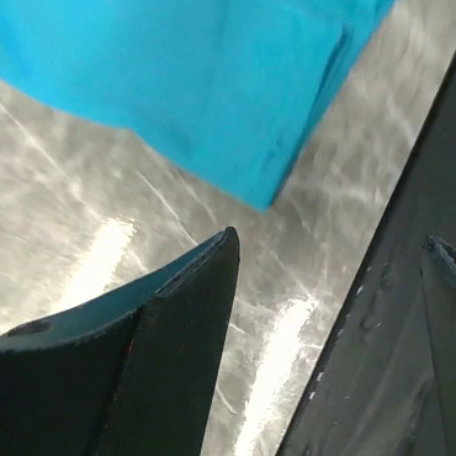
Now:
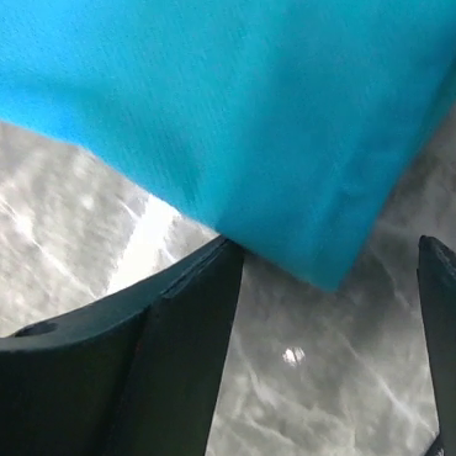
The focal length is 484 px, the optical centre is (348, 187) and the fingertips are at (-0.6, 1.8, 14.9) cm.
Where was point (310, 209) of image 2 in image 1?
[253, 165]
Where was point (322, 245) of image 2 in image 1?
[260, 185]
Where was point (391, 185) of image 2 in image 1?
[295, 152]
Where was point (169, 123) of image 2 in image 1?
[174, 121]
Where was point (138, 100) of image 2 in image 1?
[157, 109]
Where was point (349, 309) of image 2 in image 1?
[276, 234]
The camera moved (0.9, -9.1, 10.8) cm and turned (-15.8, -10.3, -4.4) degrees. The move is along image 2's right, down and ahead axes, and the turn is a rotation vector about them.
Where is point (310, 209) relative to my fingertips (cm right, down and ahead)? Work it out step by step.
Same point in image 1: (253, 165)
Lens distortion: small
Without the rotation = (253, 165) rotated by (15.8, 10.3, 4.4) degrees = (346, 23)
Shift in y = 23 − 209 = -186 px
Pixels from centre = 23 − 187 = -164 px
Depth = (focal length × move down − pixels from centre × move ahead) / shift = (484 × (-9.1) − (-164) × 10.8) / (-186) = (-4404.4 − (-1771.2)) / (-186) = -2633.2 / (-186) = 14.2 cm
Right of the camera = (x − centre x) × depth / focal length = (310 − 348) × 14.2 / 484 = -1.1 cm
Down from the camera = (y − centre y) × depth / focal length = (209 − 187) × 14.2 / 484 = 0.6 cm
From the fingertips = (right, down, depth) − fingertips = (-1.1, 0.6, 14.2) − (-0.6, 1.8, 14.9) = (-0.5, -1.2, -0.7) cm
Would the fingertips close on that exact spot? maybe
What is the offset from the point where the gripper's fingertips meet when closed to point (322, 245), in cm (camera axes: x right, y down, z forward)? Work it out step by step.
Same point in image 1: (260, 185)
Lens distortion: small
Without the rotation = (260, 185) rotated by (15.8, 10.3, 4.4) degrees = (352, 45)
Shift in y = 45 − 245 = -200 px
Pixels from centre = 45 − 187 = -142 px
Depth = (focal length × move down − pixels from centre × move ahead) / shift = (484 × (-9.1) − (-142) × 10.8) / (-200) = (-4404.4 − (-1533.6)) / (-200) = -2870.8 / (-200) = 14.4 cm
Right of the camera = (x − centre x) × depth / focal length = (322 − 348) × 14.4 / 484 = -0.8 cm
Down from the camera = (y − centre y) × depth / focal length = (245 − 187) × 14.4 / 484 = 1.7 cm
From the fingertips = (right, down, depth) − fingertips = (-0.8, 1.7, 14.4) − (-0.6, 1.8, 14.9) = (-0.2, -0.1, -0.5) cm
Would the fingertips close on that exact spot? yes
